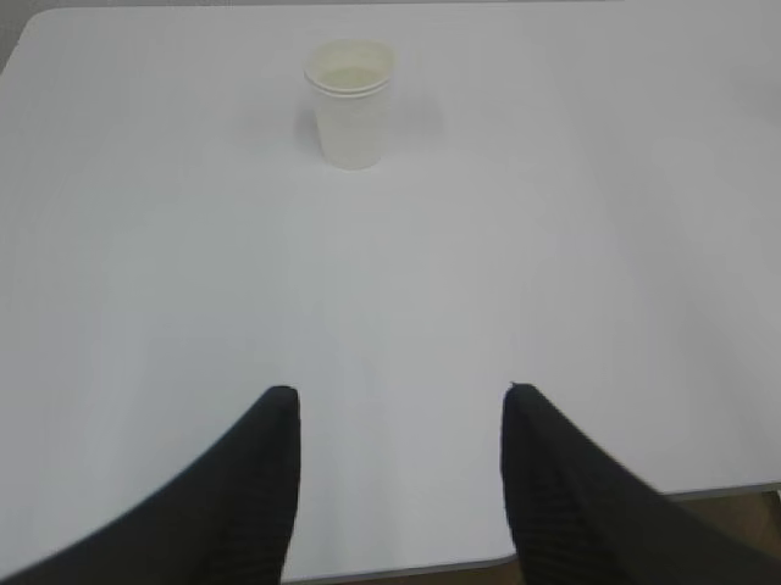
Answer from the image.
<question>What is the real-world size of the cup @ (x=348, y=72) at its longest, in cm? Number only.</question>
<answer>10.3</answer>
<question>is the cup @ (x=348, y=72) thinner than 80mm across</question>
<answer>yes</answer>
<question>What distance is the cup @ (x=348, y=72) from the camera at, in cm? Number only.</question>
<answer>49.3</answer>
